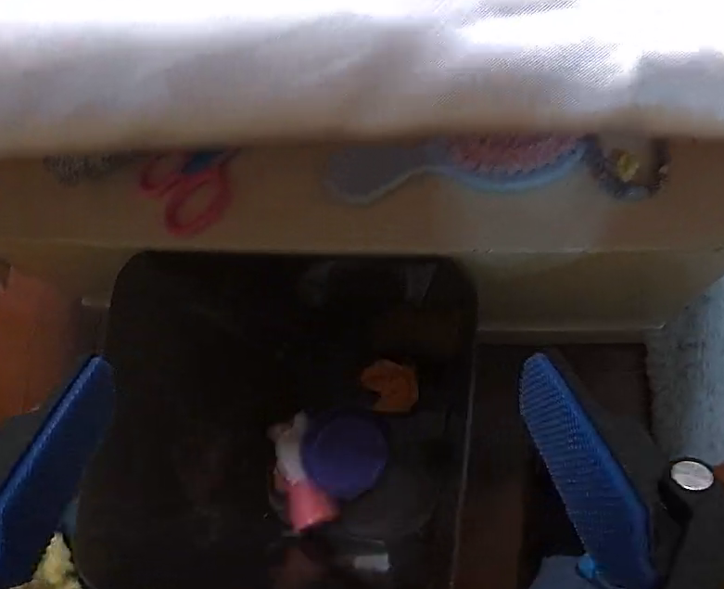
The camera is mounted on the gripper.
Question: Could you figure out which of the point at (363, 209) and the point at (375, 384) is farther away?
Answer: The point at (375, 384)

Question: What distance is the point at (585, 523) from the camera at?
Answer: 3.3 inches

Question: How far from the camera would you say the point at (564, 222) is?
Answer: 10.0 inches

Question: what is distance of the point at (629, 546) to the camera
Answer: 2.7 inches

